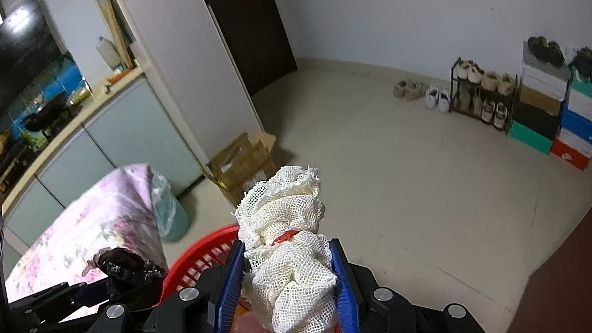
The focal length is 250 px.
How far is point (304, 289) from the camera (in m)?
0.088
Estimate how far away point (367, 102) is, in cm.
153.8
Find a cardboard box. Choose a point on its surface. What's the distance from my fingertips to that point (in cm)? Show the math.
Where the fingertips would meet: pixel (288, 255), depth ≈ 12.9 cm
Cardboard box: pixel (244, 163), depth ≈ 107.9 cm
Forward = object depth − fingertip depth = 107.9 − 12.9 = 95.0 cm
Right of the fingertips ≈ -18.4 cm
Down from the fingertips ≈ -13.2 cm
Straight-line distance = √(forward² + right² + down²) = √(95.0² + (-18.4)² + (-13.2)²) = 97.7 cm
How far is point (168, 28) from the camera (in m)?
0.748
